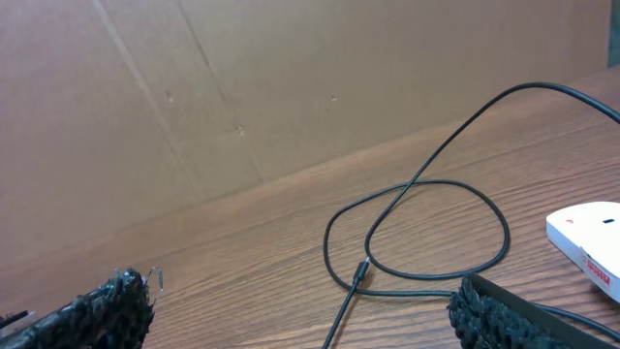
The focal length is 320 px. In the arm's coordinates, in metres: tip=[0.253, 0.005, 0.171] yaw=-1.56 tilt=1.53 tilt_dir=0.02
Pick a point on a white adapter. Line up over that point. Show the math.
White adapter: at (584, 224)
Where the gripper would land: below the picture
Error right in the picture ≈ 0.194 m
Error up in the picture ≈ 0.151 m
Picture right, in the arm's axes = (cos(yaw), sin(yaw)) = (cos(-1.56), sin(-1.56)) = (0.011, -1.000)
Picture up, in the arm's axes = (-sin(yaw), cos(yaw)) = (1.000, 0.011)
Move = error right · picture right + error up · picture up = 0.194 · (0.011, -1.000) + 0.151 · (1.000, 0.011) = (0.153, -0.192) m
Target = tip + move = (0.253, 0.005) + (0.153, -0.192) = (0.406, -0.187) m
Distance to move = √(0.153² + (-0.192)²) = 0.246 m
Lined up to begin with (within 0.02 m)? 0.246 ≥ 0.02, so no
